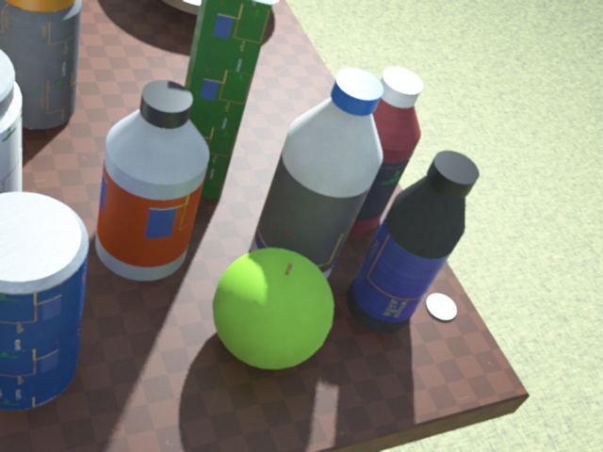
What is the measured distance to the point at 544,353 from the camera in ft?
5.35

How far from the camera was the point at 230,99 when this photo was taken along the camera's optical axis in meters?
0.52

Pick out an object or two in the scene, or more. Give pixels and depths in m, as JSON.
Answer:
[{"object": "coin", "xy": [441, 307], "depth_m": 0.577}]

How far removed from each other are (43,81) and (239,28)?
169 mm

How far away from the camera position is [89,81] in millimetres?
649

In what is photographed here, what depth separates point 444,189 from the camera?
45.7 cm

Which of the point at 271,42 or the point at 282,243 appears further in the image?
the point at 271,42

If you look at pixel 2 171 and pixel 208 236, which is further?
pixel 208 236

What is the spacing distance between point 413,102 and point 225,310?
20.3 centimetres

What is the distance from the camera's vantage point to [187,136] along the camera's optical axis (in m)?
0.46

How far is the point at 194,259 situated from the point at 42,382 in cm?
15.7

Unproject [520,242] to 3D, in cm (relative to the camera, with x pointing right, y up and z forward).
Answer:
(54.5, -4.1, 186.0)

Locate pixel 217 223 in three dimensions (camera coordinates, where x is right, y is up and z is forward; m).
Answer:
(-0.065, 0.002, 0.577)

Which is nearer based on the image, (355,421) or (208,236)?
(355,421)

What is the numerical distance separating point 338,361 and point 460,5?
2.35 m

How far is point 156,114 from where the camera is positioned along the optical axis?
437 millimetres

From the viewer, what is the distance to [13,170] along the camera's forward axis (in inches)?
18.16

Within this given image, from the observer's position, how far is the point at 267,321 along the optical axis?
45.1cm
